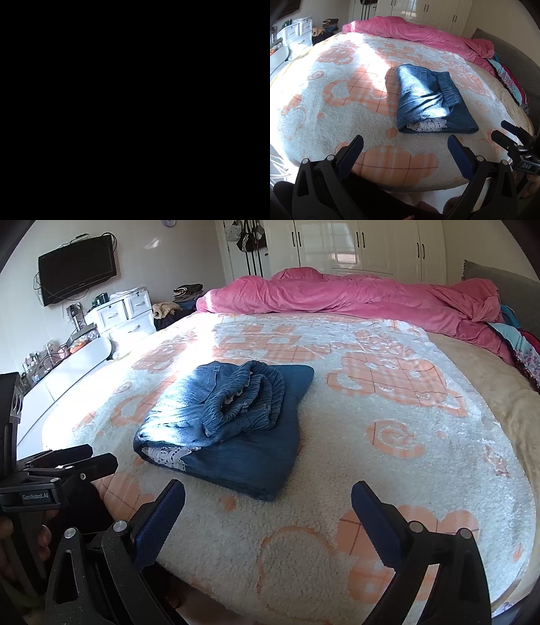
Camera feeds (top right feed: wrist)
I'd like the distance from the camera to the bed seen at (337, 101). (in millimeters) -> 191 mm.
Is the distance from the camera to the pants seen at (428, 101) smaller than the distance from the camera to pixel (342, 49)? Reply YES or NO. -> YES.
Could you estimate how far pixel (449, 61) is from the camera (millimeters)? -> 536 mm.
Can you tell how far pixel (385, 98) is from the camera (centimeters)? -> 23 cm.
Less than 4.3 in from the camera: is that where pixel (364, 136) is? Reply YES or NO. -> NO.
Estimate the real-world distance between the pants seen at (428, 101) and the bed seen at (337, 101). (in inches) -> 7 in.
